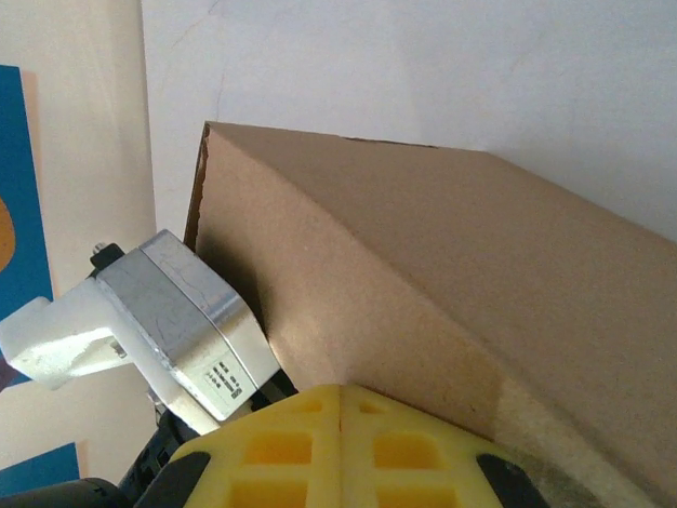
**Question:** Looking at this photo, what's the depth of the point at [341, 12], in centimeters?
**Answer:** 28.2cm from the camera.

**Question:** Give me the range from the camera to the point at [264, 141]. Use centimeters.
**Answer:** It's roughly 13.7cm from the lens.

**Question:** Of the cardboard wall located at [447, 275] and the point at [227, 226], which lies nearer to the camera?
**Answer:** Closer: the cardboard wall located at [447, 275]

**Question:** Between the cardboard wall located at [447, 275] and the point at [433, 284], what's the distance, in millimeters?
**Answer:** They're about 7mm apart.

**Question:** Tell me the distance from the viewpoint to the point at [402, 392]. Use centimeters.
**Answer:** 8.3cm.

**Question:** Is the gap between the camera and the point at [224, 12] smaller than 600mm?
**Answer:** Yes

